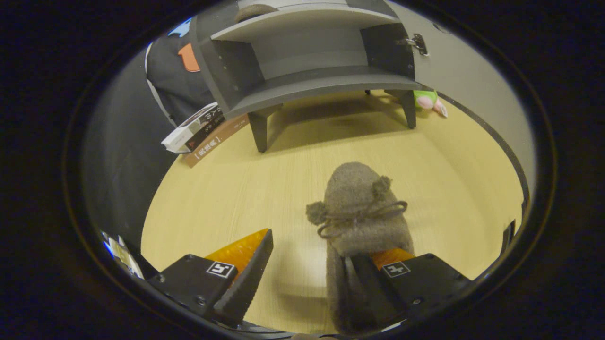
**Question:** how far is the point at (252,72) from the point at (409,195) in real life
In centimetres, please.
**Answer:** Best guess: 48.7 centimetres.

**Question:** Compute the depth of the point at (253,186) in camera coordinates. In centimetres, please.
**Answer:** The point at (253,186) sits about 26.1 centimetres away.

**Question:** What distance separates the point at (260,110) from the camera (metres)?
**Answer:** Approximately 0.265 metres.

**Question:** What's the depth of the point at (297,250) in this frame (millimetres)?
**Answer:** Around 166 millimetres.

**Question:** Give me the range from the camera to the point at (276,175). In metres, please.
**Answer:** Maybe 0.268 metres.

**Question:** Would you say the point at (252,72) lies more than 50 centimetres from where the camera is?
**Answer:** No.

